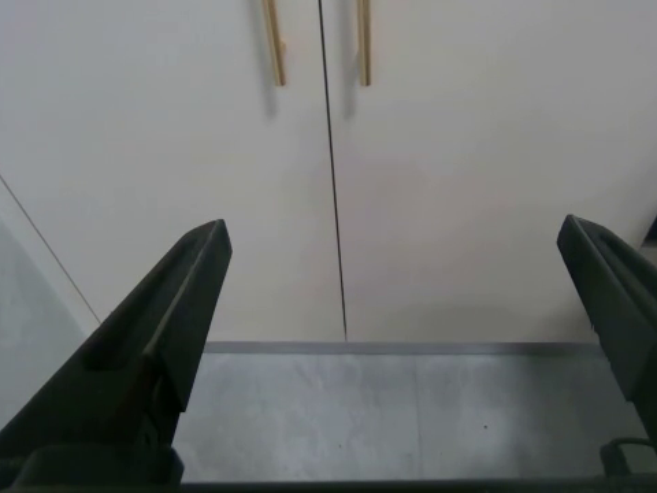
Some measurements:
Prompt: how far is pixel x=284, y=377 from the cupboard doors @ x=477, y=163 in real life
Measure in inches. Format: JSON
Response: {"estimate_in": 20.2}

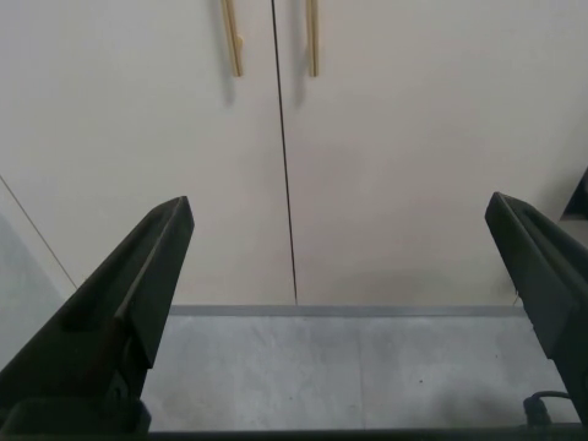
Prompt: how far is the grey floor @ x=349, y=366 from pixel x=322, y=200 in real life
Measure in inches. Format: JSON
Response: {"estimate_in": 14.2}

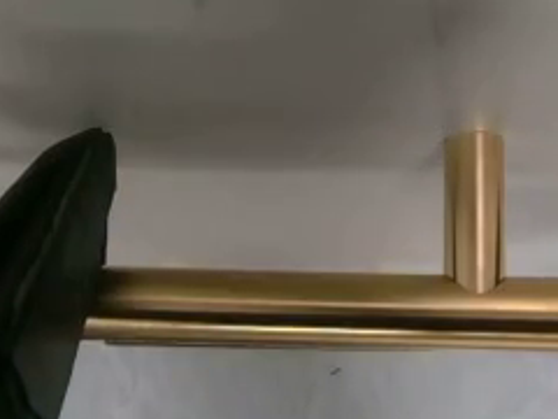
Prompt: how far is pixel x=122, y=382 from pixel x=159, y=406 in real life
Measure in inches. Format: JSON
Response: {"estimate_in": 1.1}

